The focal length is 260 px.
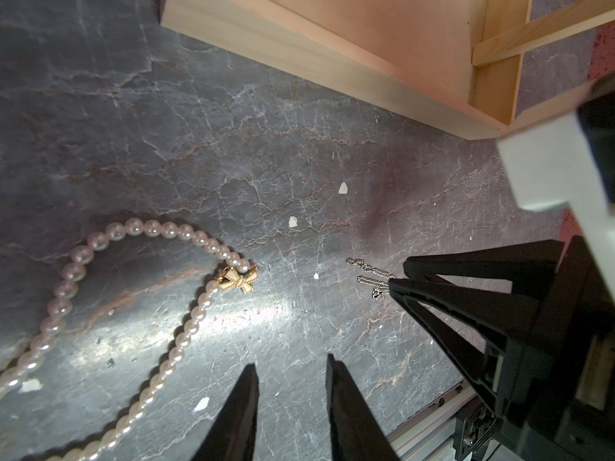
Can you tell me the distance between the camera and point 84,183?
10.6 centimetres

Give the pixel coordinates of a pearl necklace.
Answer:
[152,227]

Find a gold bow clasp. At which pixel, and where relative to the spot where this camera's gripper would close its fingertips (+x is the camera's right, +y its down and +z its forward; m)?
(238,279), offset (-0.035, -0.024, 0.051)

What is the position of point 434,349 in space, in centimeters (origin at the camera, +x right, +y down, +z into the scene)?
(14.7, 12.9, 31.0)

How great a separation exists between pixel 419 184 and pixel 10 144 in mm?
267

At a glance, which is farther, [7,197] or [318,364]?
[318,364]

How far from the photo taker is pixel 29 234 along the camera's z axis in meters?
0.098

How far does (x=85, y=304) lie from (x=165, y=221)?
4.7 cm

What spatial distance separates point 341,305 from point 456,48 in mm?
247

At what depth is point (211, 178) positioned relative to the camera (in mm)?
137

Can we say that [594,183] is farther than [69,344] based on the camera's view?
No

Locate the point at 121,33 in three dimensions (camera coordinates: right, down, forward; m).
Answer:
(-0.080, -0.079, 0.107)

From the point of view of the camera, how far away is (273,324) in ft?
0.567

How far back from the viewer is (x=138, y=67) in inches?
4.39

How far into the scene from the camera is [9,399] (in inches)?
3.93

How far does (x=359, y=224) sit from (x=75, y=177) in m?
0.174

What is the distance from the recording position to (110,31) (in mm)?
104

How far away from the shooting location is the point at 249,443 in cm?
7.9

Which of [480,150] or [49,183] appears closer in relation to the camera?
[49,183]
